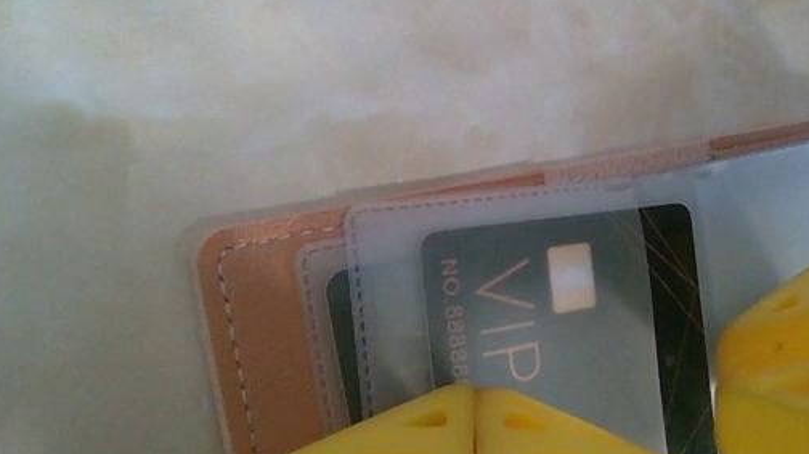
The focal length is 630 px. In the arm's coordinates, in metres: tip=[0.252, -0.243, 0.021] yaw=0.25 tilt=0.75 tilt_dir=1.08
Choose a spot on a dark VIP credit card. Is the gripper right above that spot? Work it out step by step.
Dark VIP credit card: at (562, 313)
Going straight down, the gripper lands at: (443, 406)
Offset right in the picture ~ 0.018 m
Offset up in the picture ~ 0.015 m
Picture right, in the arm's axes = (cos(yaw), sin(yaw)) = (cos(0.25), sin(0.25)) = (0.969, 0.247)
Picture up, in the arm's axes = (-sin(yaw), cos(yaw)) = (-0.247, 0.969)
Move = offset right * picture right + offset up * picture up = 0.018 * (0.969, 0.247) + 0.015 * (-0.247, 0.969) = (0.014, 0.019) m
Goal = tip + move = (0.252, -0.243) + (0.014, 0.019) = (0.266, -0.224) m
Distance to move = sqrt(0.014**2 + 0.019**2) = 0.024 m
Lined up (within 0.02 m)? 0.024 >= 0.02, so no
